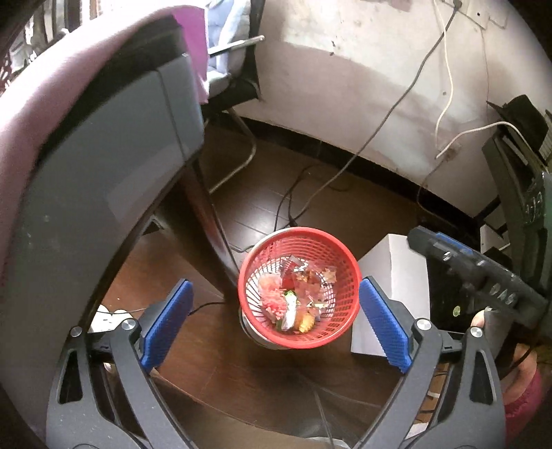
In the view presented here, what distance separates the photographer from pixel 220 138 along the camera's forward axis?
1240mm

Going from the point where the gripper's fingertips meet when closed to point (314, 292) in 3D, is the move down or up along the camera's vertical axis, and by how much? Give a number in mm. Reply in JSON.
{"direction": "down", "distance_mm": 122}

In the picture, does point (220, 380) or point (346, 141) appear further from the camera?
point (346, 141)

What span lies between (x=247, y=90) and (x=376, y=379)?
48.80 inches

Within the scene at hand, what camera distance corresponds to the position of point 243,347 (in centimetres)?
68.9

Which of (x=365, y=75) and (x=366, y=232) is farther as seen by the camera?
(x=366, y=232)

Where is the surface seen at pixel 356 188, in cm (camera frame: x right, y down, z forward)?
(44.3, -18.7, 111.6)

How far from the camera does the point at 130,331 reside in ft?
0.197

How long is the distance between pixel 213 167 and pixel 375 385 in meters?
1.357

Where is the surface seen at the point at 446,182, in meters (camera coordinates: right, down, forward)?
(0.819, -0.191, 0.772)

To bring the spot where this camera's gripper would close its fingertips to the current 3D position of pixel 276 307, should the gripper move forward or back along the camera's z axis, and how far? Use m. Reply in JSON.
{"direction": "forward", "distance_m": 0.298}

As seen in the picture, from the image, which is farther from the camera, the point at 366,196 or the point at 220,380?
the point at 366,196

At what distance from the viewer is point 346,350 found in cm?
69.8

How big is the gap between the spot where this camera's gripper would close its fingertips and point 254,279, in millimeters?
353

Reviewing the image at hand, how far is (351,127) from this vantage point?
32.49 inches

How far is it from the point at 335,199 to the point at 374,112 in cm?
48.8

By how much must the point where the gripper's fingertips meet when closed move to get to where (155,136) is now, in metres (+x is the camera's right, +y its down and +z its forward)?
(-0.093, -0.100, 0.004)

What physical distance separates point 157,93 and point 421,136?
920 mm

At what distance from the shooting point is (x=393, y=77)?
54.4 cm

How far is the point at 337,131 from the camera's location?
2.866 ft

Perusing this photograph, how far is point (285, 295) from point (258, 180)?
76.3 cm

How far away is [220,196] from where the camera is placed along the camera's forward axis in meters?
1.024

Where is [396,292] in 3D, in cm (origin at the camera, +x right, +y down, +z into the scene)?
(33.9, 19.9, 50.7)

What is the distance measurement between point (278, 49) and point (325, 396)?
136.1 centimetres

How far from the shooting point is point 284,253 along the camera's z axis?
46.6 centimetres
